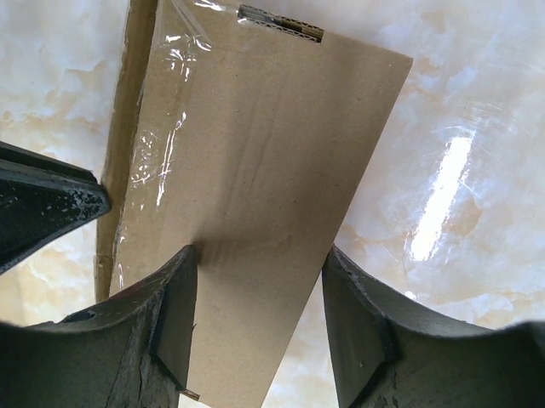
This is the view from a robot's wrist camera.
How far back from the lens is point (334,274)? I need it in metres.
It's 0.117 metres away.

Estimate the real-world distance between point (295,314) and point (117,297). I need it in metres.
roughly 0.077 metres

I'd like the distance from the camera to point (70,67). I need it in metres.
Around 0.189 metres.

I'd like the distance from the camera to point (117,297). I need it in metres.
0.089 metres or so.

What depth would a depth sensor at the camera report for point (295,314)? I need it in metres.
That's 0.143 metres.

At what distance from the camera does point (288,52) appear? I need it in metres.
Roughly 0.112 metres.

